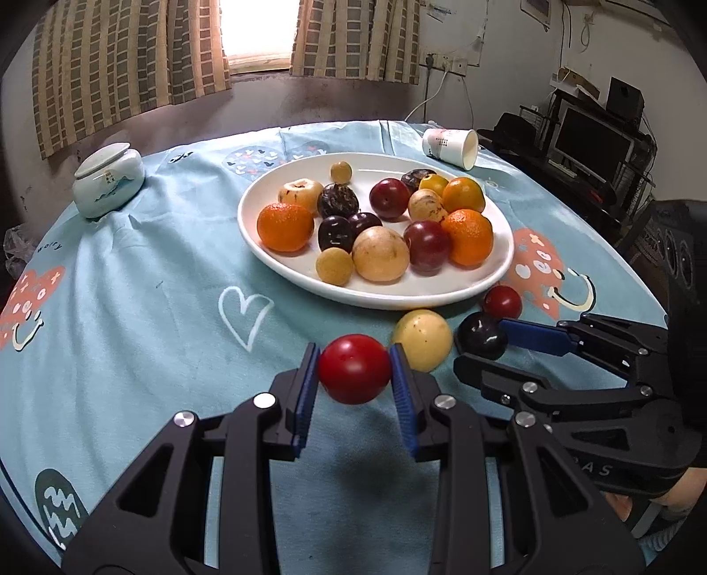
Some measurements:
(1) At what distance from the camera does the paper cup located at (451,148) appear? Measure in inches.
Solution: 15.1 inches
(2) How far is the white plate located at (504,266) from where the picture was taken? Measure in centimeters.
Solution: 18.1 centimeters
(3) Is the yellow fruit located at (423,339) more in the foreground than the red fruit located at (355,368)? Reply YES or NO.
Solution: NO
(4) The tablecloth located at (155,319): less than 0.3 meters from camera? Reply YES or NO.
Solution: YES
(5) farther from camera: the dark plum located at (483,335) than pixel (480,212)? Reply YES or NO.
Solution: NO
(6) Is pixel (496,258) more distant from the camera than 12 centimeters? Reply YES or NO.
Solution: YES
